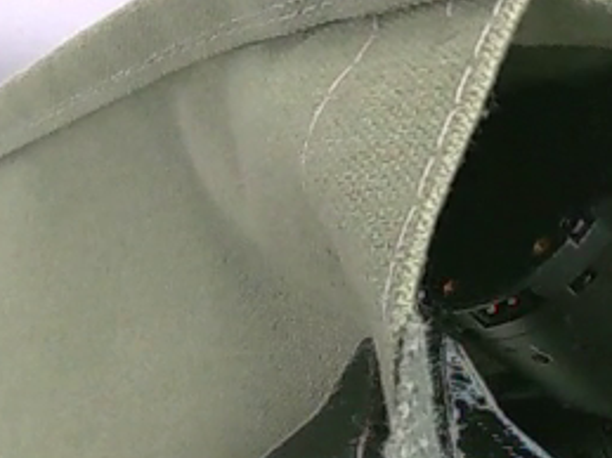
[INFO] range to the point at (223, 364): 17.1 cm
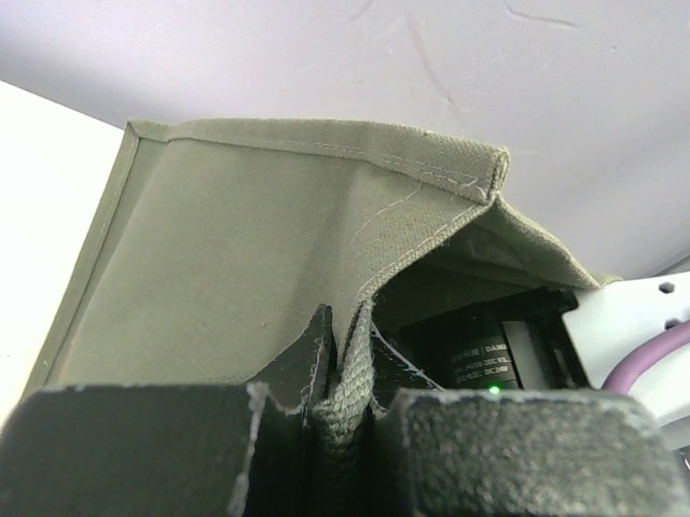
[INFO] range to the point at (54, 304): 36.8 cm
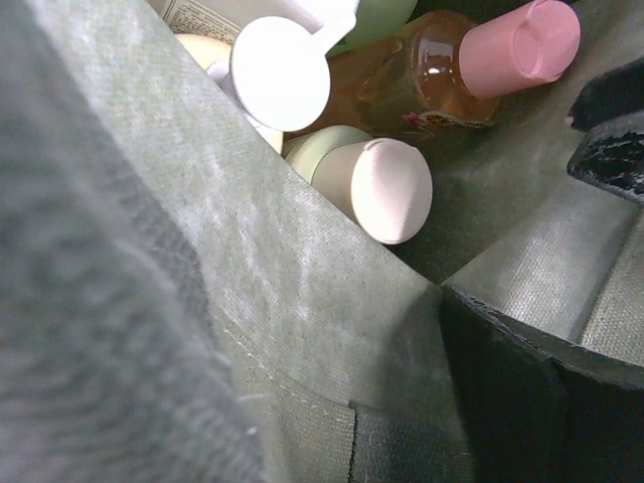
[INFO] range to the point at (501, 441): 9.6 cm
